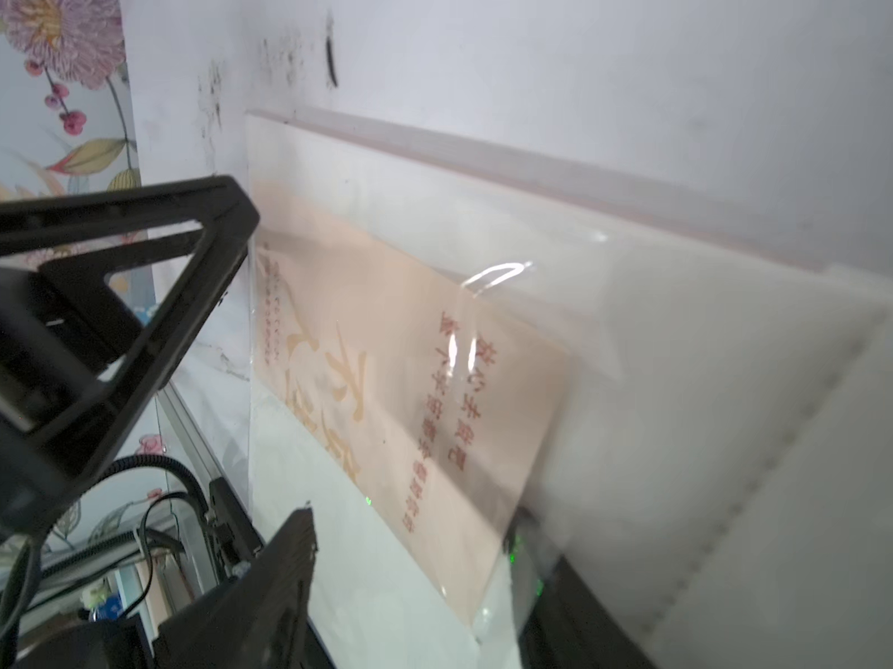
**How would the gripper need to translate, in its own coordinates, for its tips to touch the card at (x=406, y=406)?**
Left: 0.2 centimeters / up: 1.6 centimeters / forward: 2.8 centimeters

